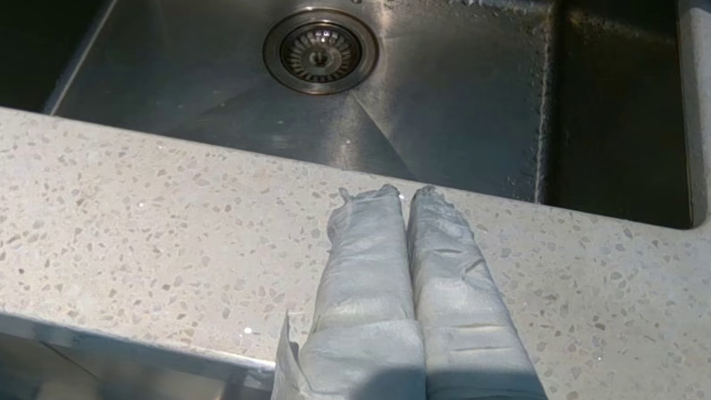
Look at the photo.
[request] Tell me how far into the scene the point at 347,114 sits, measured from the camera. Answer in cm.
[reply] Along the camera's viewing axis, the point at 347,114 is 57.8 cm out.
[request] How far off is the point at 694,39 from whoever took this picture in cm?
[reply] Measured from the camera, the point at 694,39 is 33.0 cm away.
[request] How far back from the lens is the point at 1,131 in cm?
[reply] The point at 1,131 lies at roughly 28.0 cm from the camera.
